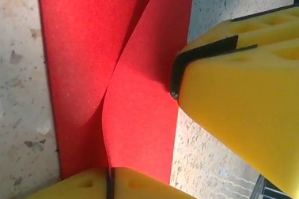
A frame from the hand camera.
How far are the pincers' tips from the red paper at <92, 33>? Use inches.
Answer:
approx. 1.8 inches
